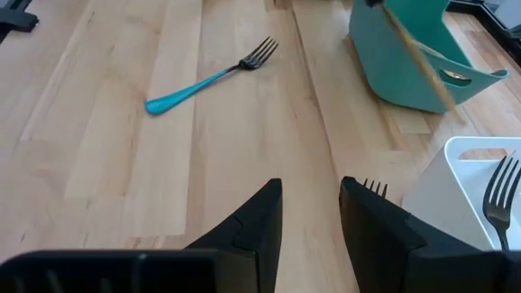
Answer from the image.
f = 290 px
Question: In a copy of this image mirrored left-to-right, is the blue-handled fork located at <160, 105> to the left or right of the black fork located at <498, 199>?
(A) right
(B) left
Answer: (A)

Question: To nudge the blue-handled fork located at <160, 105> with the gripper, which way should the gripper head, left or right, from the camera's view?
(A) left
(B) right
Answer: (A)

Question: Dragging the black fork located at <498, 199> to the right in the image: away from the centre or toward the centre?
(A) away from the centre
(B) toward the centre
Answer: (A)

